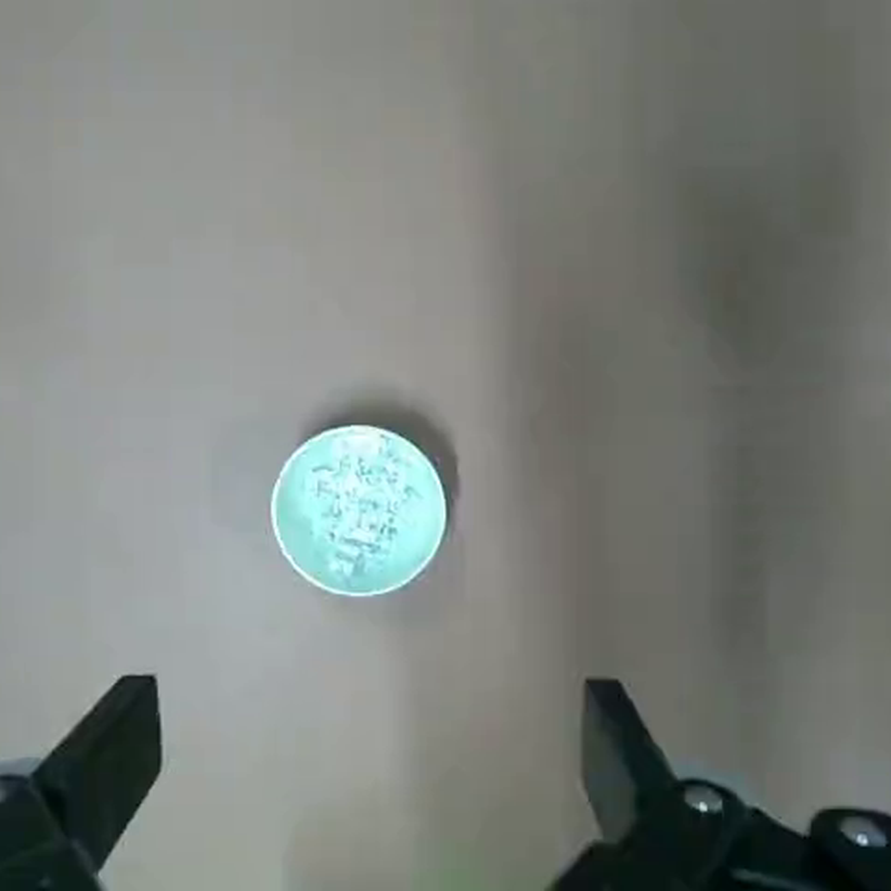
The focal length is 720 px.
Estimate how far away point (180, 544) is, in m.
0.62
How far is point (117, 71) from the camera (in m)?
0.56
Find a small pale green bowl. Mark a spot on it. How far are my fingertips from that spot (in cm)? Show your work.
Where the fingertips would meet: pixel (375, 689), depth: about 15.6 cm
Small pale green bowl: pixel (359, 509), depth: about 59.4 cm
Ahead = object depth - fingertip depth = 59.4 - 15.6 = 43.8 cm
Right of the fingertips: about -3.6 cm
Down from the fingertips: about -0.7 cm
Distance = sqrt(ahead^2 + right^2 + down^2) = sqrt(43.8^2 + (-3.6)^2 + (-0.7)^2) = 44.0 cm
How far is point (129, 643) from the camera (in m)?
0.63
